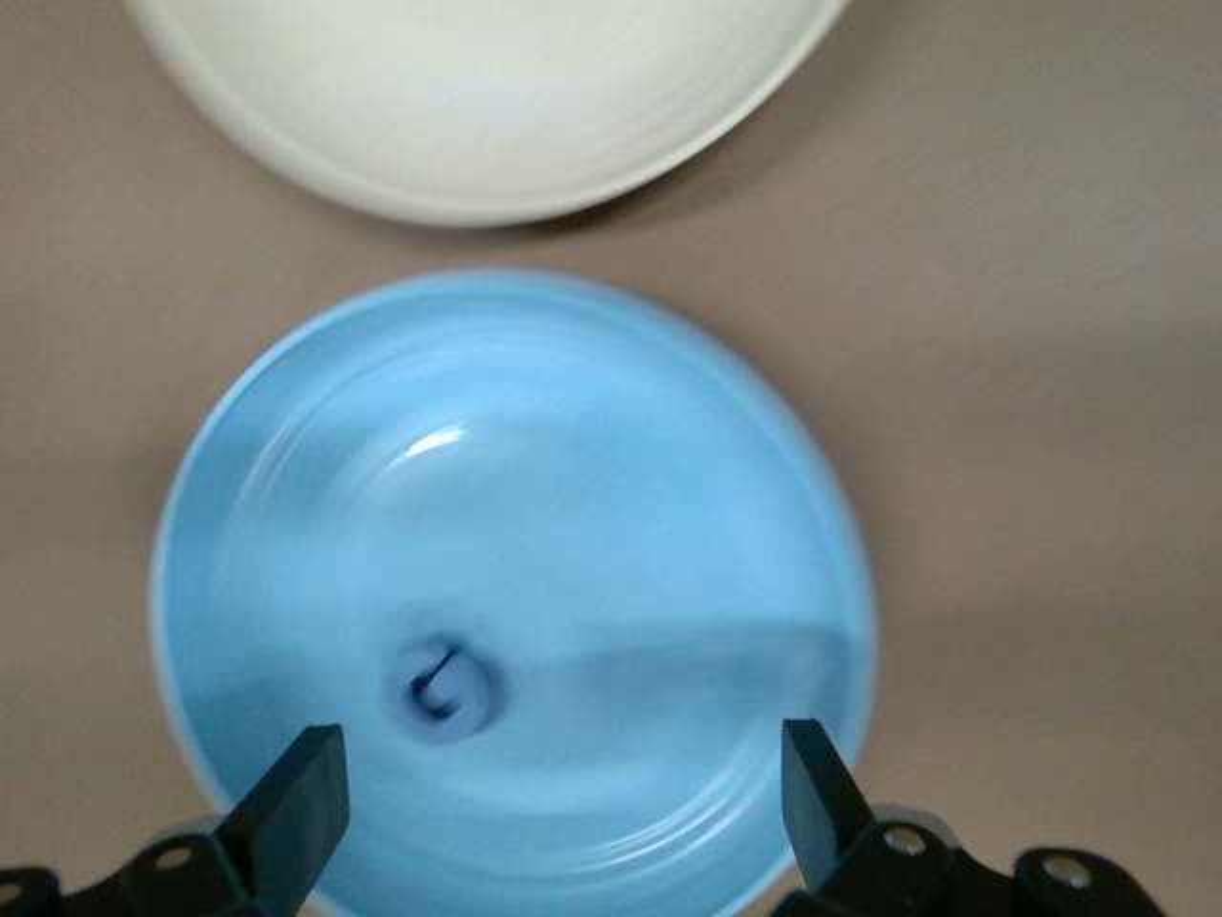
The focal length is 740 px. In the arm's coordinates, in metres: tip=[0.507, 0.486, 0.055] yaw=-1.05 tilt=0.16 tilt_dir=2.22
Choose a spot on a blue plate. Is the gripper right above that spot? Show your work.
Blue plate: at (499, 526)
Going straight down, the gripper lands at: (605, 641)
Gap right in the image ≈ -0.032 m
Gap up in the image ≈ 0.033 m
Image right, in the arm's axes = (cos(yaw), sin(yaw)) = (cos(-1.05), sin(-1.05)) = (0.498, -0.867)
Image up, in the arm's axes = (-sin(yaw), cos(yaw)) = (0.867, 0.498)
Move = gap right · image right + gap up · image up = -0.032 · (0.498, -0.867) + 0.033 · (0.867, 0.498) = (0.013, 0.044) m
New position = tip + move = (0.507, 0.486) + (0.013, 0.044) = (0.520, 0.530) m
Distance to move = √(0.013² + 0.044²) = 0.046 m
Lined up (within 0.02 m)? 0.046 ≥ 0.02, so no
